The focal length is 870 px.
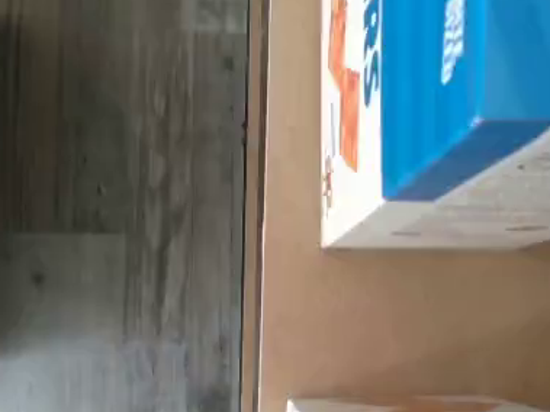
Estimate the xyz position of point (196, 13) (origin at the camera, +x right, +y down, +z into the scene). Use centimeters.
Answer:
(-9.4, -23.3, 108.6)

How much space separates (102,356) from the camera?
101.8 centimetres

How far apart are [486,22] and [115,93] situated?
3.218ft

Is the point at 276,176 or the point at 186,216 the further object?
the point at 186,216

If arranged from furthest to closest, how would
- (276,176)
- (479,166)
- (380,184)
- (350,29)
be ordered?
(276,176), (350,29), (380,184), (479,166)

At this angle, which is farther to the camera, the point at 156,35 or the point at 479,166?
the point at 156,35

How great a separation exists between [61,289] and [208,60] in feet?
1.057

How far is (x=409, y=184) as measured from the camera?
0.556 ft

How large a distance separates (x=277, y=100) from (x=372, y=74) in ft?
0.407

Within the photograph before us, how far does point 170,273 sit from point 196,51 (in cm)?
27.1

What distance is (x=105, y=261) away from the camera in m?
1.035

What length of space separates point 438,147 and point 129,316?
0.919 metres

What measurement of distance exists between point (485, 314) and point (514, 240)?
4.5 centimetres

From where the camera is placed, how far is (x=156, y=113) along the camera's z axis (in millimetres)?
1065

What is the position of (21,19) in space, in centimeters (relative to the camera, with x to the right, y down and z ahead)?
(-29.8, -21.9, 107.3)

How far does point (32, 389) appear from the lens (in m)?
1.008

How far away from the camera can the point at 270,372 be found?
313mm

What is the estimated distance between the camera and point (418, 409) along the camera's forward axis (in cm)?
24.9

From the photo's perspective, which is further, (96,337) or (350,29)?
(96,337)

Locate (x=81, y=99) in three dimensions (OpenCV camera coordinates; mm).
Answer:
(-227, -125, 1063)

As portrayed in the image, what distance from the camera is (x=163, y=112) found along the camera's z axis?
106.5 cm

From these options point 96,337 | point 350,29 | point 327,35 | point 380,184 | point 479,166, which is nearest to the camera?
point 479,166

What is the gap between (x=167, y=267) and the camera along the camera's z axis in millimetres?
1038
